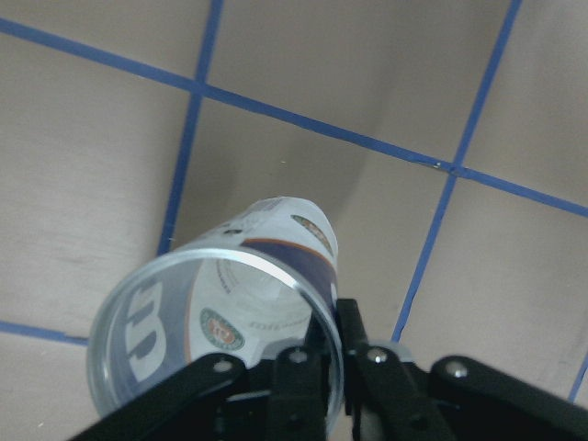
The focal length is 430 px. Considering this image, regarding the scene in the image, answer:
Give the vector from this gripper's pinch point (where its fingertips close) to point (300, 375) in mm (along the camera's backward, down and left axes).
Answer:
(53, 0, 12)

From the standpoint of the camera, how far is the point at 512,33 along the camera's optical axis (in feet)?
1.26

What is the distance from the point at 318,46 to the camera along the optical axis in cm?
35.6

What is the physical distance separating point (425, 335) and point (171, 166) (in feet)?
0.98

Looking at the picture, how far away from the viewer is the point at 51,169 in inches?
13.35

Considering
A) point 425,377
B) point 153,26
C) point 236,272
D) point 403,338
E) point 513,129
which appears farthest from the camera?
point 403,338

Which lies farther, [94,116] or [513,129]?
[513,129]

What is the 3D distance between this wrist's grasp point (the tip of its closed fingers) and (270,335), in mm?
72

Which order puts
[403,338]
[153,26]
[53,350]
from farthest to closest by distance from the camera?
[403,338]
[53,350]
[153,26]

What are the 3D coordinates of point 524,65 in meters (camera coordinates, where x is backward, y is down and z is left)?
(-0.395, -0.141, -0.205)

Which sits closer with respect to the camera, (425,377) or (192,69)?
(425,377)

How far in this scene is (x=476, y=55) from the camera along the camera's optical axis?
38.4 cm

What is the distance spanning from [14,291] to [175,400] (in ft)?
1.10

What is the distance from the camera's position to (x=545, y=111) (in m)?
0.41

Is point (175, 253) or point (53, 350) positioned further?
point (53, 350)

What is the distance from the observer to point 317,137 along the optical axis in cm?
37.3

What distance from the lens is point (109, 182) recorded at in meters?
0.35

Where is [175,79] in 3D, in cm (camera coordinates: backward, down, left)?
(-34.1, -11.1, 10.0)

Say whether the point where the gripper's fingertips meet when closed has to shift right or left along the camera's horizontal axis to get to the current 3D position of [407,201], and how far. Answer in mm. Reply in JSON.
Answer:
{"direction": "right", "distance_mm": 88}

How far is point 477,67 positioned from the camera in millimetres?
387

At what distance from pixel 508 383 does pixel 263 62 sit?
311 millimetres

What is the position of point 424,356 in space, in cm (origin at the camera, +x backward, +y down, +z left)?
(-44.6, 14.2, -12.8)

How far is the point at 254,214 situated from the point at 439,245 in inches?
10.21

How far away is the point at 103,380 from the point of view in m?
0.17

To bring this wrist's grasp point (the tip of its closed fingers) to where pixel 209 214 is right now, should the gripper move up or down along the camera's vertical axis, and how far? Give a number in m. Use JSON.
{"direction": "up", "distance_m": 0.043}

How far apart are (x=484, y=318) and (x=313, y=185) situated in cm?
23.5

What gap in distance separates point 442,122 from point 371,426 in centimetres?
34.4
